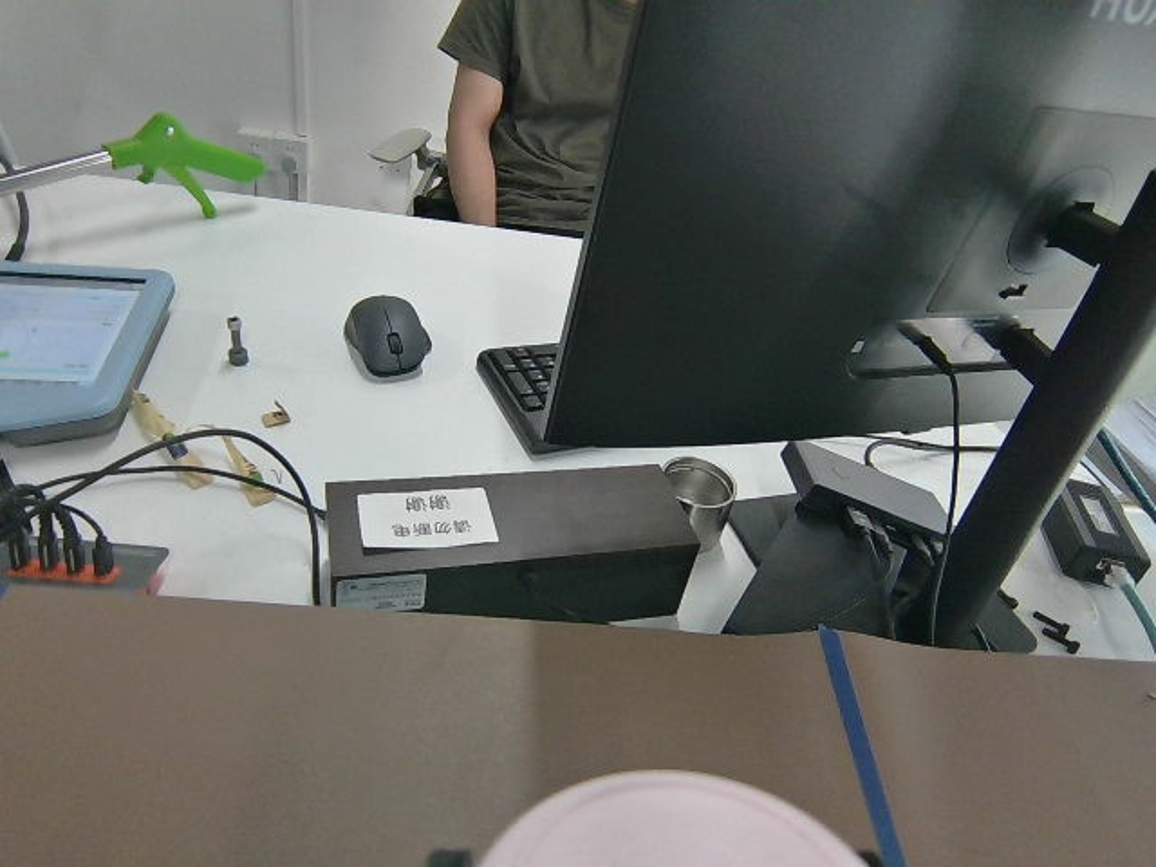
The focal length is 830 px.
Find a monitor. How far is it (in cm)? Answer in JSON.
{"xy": [837, 176], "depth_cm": 39.9}
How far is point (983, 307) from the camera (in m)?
0.492
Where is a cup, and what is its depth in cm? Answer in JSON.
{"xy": [705, 486], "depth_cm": 62.9}
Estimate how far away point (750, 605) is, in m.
0.539
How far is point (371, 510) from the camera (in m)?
0.507
